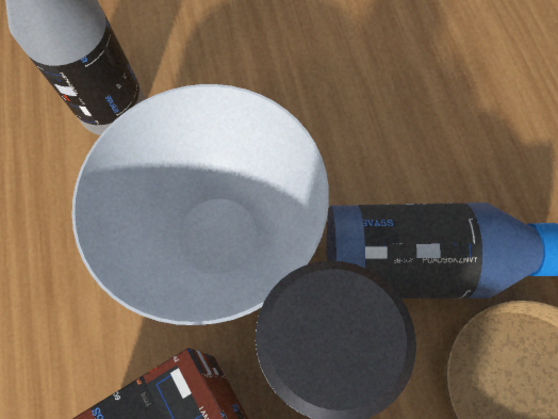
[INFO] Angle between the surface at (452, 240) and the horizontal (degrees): 5°
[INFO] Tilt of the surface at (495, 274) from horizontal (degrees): 44°
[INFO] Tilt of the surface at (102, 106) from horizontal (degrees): 90°
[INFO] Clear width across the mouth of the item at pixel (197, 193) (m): 0.132m
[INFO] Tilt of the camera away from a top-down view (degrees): 21°
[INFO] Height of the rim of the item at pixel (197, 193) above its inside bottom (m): 0.071m
